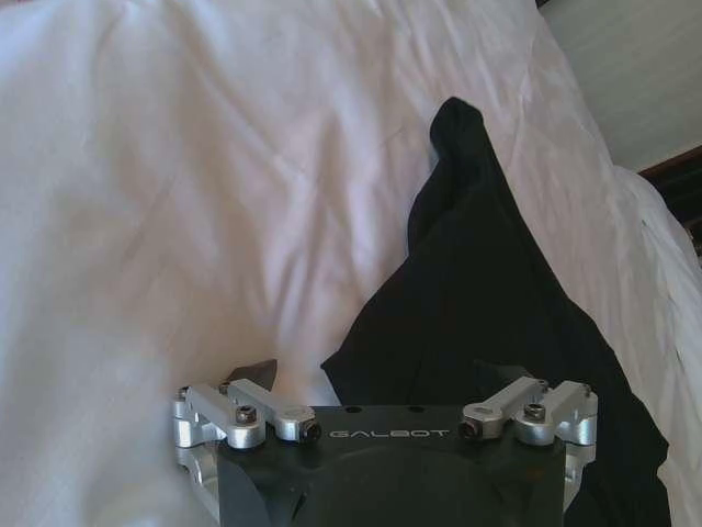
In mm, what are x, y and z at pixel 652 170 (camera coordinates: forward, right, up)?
(3222, 2240, 746)

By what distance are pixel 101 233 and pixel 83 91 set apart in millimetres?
61

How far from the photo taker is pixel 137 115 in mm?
184

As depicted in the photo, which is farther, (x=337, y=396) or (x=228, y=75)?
(x=228, y=75)

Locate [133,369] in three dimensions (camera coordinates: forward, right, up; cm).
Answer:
(14.6, -7.5, -3.4)

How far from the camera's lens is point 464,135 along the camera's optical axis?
15.45 inches

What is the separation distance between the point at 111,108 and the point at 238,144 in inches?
2.51

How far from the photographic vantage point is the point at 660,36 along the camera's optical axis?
109.34 inches

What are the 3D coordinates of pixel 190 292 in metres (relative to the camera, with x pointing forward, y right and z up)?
(0.175, -0.066, -0.009)

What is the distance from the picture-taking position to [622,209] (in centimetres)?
100.7

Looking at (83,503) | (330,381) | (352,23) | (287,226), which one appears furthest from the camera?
(352,23)

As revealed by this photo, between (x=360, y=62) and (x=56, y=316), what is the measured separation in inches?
10.88

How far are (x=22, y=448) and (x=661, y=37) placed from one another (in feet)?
12.203

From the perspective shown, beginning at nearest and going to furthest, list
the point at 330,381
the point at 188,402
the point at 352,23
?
the point at 188,402 → the point at 330,381 → the point at 352,23

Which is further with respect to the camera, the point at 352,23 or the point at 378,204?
the point at 352,23

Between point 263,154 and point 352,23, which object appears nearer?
point 263,154

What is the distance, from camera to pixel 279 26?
27.8cm

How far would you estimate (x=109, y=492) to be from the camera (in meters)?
0.131

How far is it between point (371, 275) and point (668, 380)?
0.800 m

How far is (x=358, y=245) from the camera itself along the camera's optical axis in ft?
0.889

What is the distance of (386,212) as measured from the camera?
30.2 centimetres

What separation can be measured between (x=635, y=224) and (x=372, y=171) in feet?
3.368

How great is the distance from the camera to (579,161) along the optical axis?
2.913 ft
